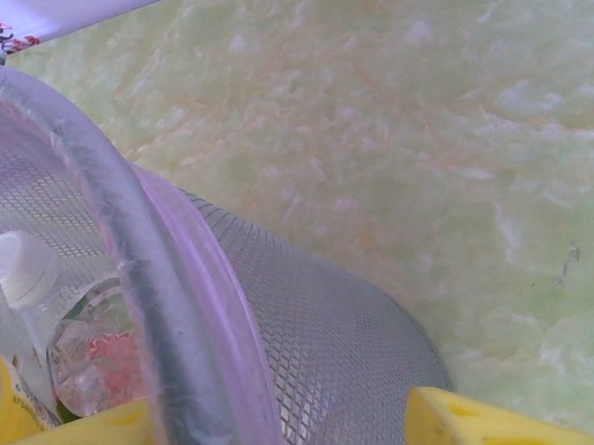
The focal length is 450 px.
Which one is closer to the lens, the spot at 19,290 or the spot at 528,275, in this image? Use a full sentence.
From the camera's viewpoint, the closer of the spot at 19,290 and the spot at 528,275 is the spot at 19,290.
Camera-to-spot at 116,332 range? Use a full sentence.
In this image, the depth of the spot at 116,332 is roughly 15.9 cm.
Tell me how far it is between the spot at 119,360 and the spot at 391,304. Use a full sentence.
The direct distance between the spot at 119,360 and the spot at 391,304 works out to 20.4 cm.
